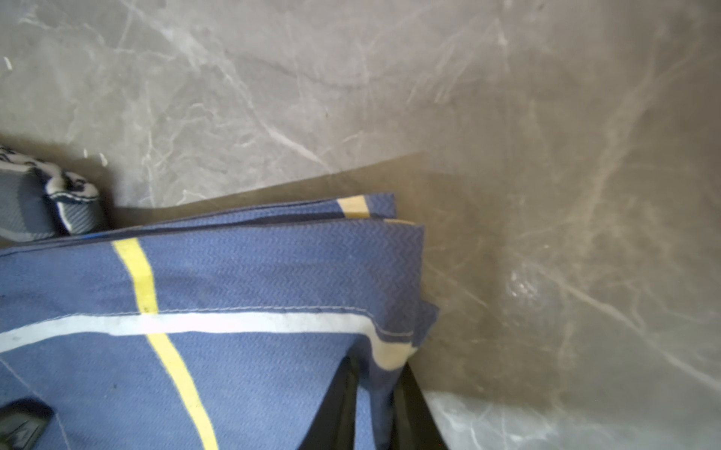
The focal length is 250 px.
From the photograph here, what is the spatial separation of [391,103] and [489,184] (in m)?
0.036

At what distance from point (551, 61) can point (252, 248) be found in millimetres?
98

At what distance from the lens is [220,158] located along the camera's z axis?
0.092 metres

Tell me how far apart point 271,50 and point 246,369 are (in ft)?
0.348

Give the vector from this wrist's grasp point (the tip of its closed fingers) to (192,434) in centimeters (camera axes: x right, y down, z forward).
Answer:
(-8.0, 3.8, 2.0)

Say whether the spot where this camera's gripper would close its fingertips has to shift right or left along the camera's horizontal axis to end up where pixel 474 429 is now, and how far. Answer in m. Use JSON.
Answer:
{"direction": "right", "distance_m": 0.040}

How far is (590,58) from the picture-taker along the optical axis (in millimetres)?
61

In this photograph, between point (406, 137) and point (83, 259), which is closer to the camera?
point (406, 137)

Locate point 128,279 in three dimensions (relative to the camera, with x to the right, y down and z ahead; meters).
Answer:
(-0.092, 0.020, 0.098)

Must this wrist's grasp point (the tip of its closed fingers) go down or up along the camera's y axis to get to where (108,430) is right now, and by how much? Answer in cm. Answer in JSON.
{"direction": "down", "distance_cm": 4.3}

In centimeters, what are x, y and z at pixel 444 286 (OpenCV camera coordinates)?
(2.6, 1.9, 8.4)

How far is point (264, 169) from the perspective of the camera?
89mm

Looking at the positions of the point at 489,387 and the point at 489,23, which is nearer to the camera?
the point at 489,23

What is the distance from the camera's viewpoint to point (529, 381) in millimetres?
85

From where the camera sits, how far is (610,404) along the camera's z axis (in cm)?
8.0

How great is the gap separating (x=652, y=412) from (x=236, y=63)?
0.166 metres

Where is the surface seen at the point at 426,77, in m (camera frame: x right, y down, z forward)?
(0.017, -0.038, 0.070)

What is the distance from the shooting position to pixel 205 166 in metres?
0.095

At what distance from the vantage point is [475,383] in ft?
0.295

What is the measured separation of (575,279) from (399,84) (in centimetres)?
7.3

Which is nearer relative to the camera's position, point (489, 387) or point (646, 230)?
point (646, 230)

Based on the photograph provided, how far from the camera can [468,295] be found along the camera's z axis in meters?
0.083

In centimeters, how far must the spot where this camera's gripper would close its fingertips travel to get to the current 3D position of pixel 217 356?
5.9

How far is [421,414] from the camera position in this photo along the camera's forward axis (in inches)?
2.62
